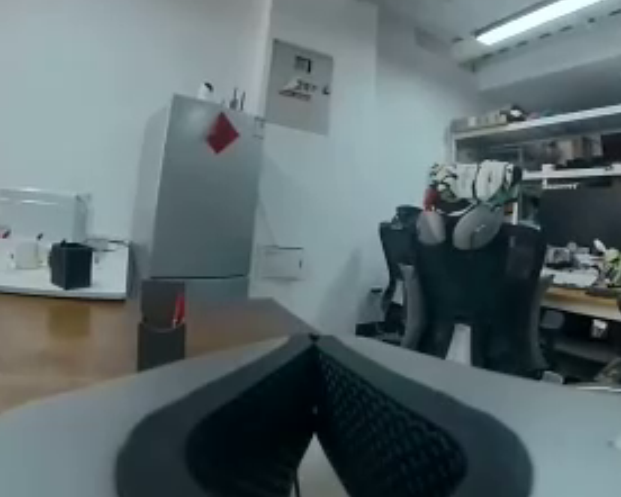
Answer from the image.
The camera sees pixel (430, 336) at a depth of 1.40 metres.
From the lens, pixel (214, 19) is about 1.91 metres away.
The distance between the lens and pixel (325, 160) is 2.27 metres.
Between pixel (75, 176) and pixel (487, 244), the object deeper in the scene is pixel (75, 176).
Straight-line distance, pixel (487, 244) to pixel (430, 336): 0.51 metres.
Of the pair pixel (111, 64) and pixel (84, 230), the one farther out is pixel (111, 64).
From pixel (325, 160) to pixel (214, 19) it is 1.26 metres.
